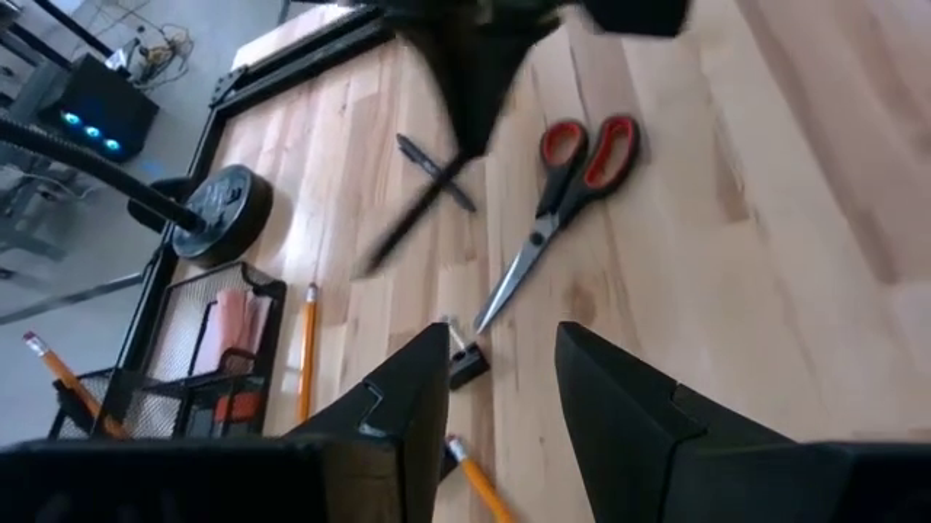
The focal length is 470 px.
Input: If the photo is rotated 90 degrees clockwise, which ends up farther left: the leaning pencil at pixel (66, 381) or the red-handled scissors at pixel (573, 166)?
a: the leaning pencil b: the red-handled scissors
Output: a
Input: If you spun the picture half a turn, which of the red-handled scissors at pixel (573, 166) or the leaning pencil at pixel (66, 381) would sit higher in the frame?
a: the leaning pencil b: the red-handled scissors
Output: a
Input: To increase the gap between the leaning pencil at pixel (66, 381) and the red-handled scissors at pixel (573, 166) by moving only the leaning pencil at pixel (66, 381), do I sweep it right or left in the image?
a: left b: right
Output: a
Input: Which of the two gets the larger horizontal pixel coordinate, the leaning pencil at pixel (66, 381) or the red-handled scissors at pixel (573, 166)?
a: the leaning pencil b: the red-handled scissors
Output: b
